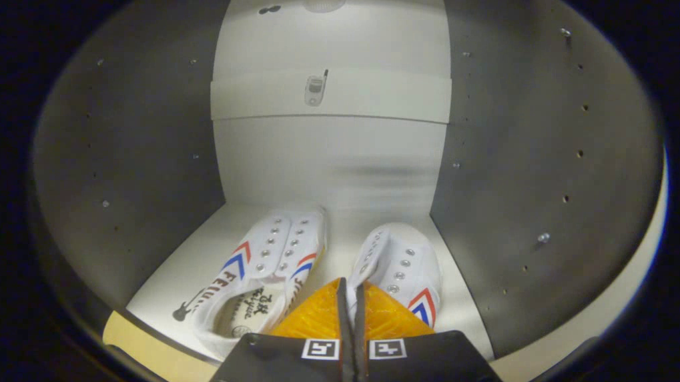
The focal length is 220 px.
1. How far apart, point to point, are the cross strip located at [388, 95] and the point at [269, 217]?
22.9 centimetres
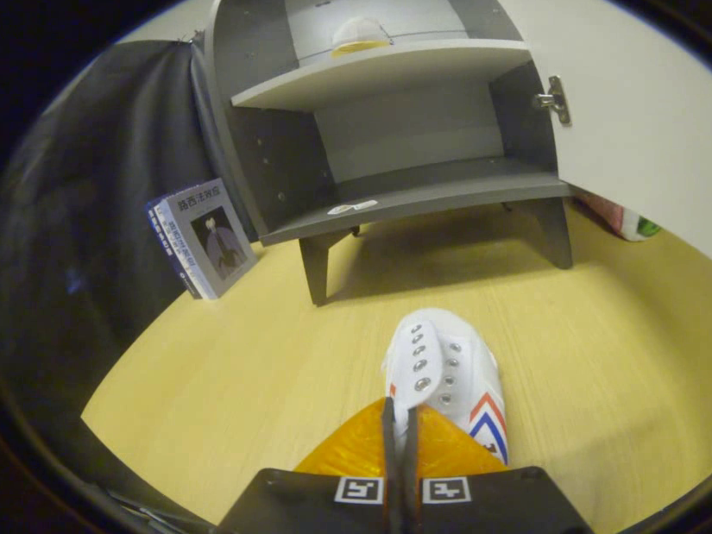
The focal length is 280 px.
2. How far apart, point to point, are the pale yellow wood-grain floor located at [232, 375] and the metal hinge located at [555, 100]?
48.2 centimetres
